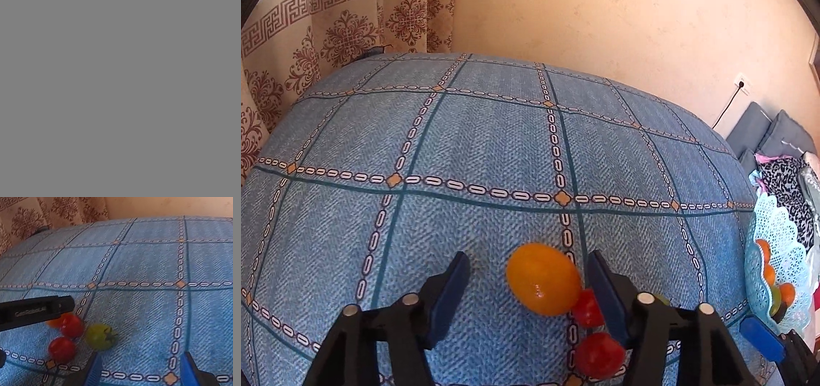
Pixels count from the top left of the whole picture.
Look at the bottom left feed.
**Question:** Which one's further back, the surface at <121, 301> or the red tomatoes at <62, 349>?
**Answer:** The surface at <121, 301>.

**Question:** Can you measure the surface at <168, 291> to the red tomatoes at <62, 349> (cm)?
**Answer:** Approximately 14.5 cm.

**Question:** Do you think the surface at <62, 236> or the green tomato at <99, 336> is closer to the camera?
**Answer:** The green tomato at <99, 336>.

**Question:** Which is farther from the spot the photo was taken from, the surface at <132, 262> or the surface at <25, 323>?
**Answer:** The surface at <132, 262>.

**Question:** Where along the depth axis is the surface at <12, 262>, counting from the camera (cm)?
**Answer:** Approximately 42.3 cm.

